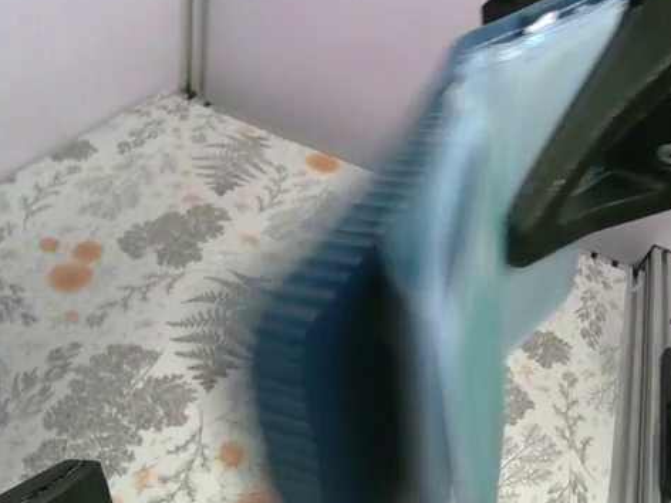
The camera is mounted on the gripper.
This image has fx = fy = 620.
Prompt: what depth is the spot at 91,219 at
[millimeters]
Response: 689

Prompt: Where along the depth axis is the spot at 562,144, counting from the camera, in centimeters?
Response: 14.3

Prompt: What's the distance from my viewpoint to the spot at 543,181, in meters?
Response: 0.142

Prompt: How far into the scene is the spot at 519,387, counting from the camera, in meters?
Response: 0.598

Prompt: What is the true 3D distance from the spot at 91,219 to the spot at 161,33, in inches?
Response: 12.8

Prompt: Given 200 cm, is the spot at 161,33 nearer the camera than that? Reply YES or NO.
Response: YES

